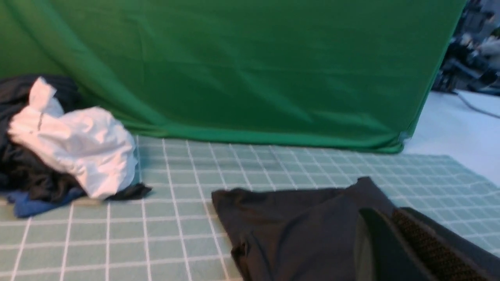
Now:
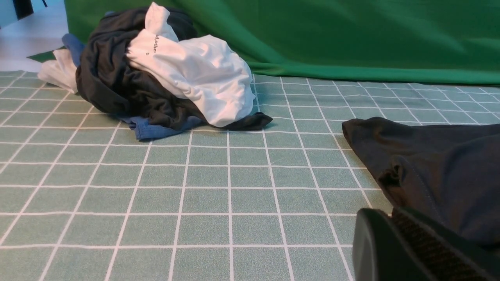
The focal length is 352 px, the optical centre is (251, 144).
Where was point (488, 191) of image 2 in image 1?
[304, 259]
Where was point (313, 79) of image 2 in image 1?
[192, 140]
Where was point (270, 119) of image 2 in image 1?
[150, 188]
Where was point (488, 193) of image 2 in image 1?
[304, 261]
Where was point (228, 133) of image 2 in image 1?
[109, 204]
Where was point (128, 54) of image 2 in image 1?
[10, 130]
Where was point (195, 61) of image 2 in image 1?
[79, 138]
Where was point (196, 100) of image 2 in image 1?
[78, 175]
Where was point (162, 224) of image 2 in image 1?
out of view
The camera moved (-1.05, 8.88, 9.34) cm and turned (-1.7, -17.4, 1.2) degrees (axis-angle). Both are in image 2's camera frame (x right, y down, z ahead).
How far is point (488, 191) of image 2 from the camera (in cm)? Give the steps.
Match in image 1: (304, 259)
Lens distortion: small
With the camera's turn undone = (304, 259) rotated by (1.7, 17.4, -1.2) degrees = (424, 256)
Parallax in y = 256 - 191 = 65 px
Pixels from centre = 256 - 144 = 112 px
Depth = (focal length * move down - pixels from centre * move ahead) / parallax = (352 * 8.88 - 112 * 9.34) / 65 = (3125.76 - 1046.08) / 65 = 2079.68 / 65 = 32.0 cm
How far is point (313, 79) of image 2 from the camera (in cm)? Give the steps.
Match in image 1: (192, 140)
Lens distortion: small
With the camera's turn undone = (192, 140) rotated by (1.7, 17.4, -1.2) degrees = (300, 130)
Parallax in y = 130 - 79 = 51 px
Pixels from centre = 130 - 144 = -14 px
Depth = (focal length * move down - pixels from centre * move ahead) / parallax = (352 * 8.88 - (-14) * 9.34) / 51 = (3125.76 - (-130.76)) / 51 = 3256.52 / 51 = 63.9 cm
